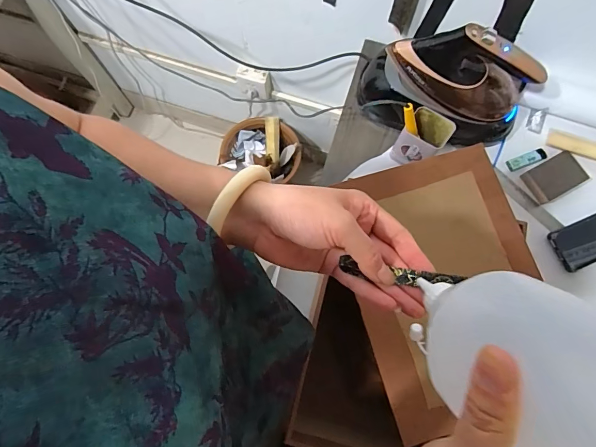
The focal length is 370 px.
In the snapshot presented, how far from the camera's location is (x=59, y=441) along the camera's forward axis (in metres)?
0.160

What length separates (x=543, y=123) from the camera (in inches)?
30.17

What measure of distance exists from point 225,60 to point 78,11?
1.331ft

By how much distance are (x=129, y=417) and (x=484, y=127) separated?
2.415 ft

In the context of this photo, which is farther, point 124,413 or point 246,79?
point 246,79

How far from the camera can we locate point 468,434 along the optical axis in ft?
0.494

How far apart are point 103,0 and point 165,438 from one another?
108.1 centimetres

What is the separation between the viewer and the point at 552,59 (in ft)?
2.223

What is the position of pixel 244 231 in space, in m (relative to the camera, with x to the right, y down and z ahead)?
(-0.042, 0.006, 0.289)

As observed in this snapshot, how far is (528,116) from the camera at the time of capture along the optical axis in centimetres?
76.5

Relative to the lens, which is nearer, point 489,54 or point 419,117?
point 489,54

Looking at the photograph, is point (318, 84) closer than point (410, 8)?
No

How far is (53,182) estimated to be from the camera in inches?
7.28

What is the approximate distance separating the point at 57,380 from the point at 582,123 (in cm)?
93.6

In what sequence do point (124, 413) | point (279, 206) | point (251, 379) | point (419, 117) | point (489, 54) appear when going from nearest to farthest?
point (124, 413)
point (279, 206)
point (251, 379)
point (489, 54)
point (419, 117)

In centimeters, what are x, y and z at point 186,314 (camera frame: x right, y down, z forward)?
(-6.7, 5.4, 22.2)

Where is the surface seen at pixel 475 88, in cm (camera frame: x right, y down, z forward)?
(31.0, -23.6, 64.9)

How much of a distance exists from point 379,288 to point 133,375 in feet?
0.591

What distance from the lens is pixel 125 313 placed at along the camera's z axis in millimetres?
190

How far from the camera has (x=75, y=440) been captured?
166 mm

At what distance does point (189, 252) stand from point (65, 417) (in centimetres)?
10.4

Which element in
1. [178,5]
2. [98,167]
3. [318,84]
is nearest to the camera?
[98,167]

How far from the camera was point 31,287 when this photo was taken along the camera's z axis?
165 millimetres
